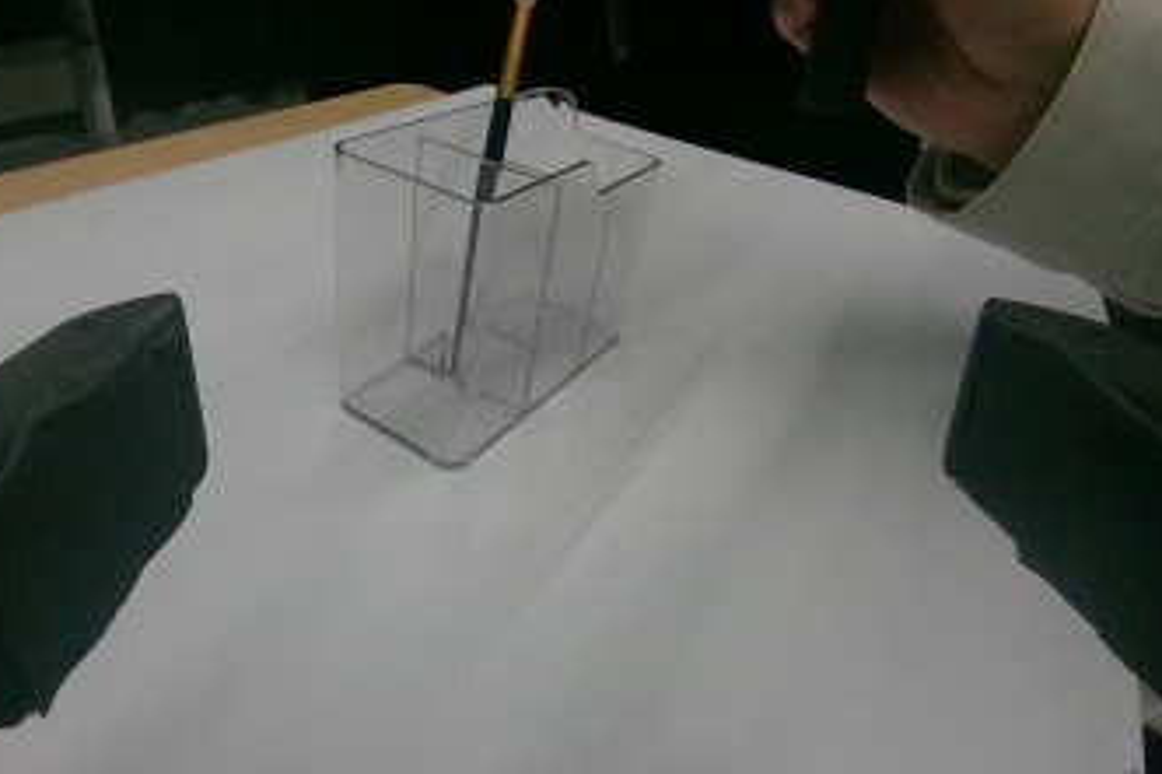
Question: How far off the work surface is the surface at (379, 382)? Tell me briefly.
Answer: The surface at (379, 382) is 0.021 m above the work surface.

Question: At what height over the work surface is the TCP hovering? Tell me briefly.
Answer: The fingertips are 0.128 m off the work surface.

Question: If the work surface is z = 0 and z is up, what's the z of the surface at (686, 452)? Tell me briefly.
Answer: Measured up from the work surface, the surface at (686, 452) is at 0.000 m.

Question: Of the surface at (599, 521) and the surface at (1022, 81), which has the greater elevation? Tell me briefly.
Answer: The one that's higher is the surface at (1022, 81).

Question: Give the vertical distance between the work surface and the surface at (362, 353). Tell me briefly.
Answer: Measured up from the work surface, the surface at (362, 353) is at 0.030 m.

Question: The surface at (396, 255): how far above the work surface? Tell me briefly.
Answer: Relative to the work surface, the height of the surface at (396, 255) is 0.074 m.

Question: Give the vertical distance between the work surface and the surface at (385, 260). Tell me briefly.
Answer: Measured up from the work surface, the surface at (385, 260) is at 0.070 m.

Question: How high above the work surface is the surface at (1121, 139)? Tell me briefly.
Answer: Measured up from the work surface, the surface at (1121, 139) is at 0.130 m.

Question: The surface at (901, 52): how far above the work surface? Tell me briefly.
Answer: Relative to the work surface, the height of the surface at (901, 52) is 0.141 m.

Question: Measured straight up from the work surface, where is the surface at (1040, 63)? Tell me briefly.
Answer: Measured up from the work surface, the surface at (1040, 63) is at 0.148 m.

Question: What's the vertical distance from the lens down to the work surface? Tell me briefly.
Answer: The camera is 0.181 m above the work surface.

